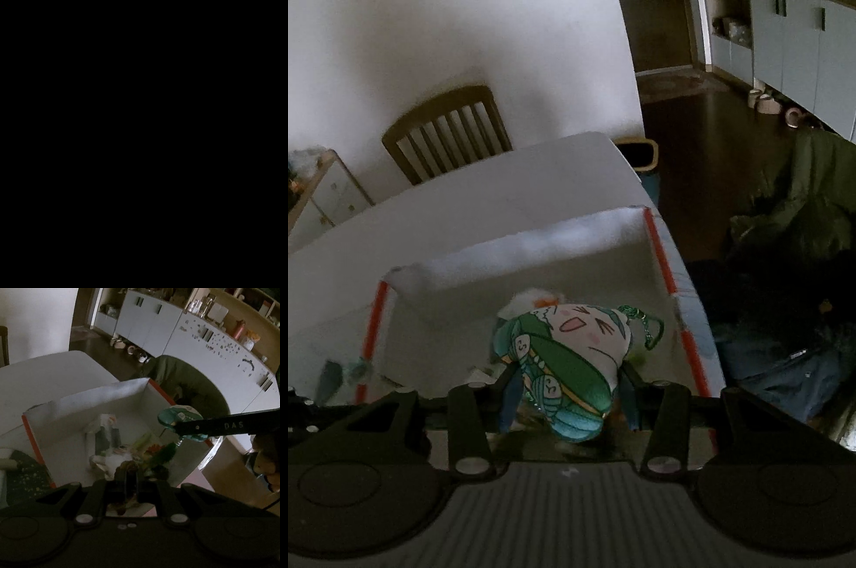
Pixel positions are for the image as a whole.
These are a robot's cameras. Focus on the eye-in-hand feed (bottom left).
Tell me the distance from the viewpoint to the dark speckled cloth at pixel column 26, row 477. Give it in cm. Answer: 21.2 centimetres
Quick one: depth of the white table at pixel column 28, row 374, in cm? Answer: 35.2 centimetres
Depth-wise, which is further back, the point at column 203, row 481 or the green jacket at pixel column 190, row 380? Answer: the green jacket at pixel column 190, row 380
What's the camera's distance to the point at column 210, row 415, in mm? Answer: 606 millimetres
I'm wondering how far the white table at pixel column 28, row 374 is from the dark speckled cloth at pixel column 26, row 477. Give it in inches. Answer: 12.0 inches
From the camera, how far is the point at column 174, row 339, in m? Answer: 1.581 metres
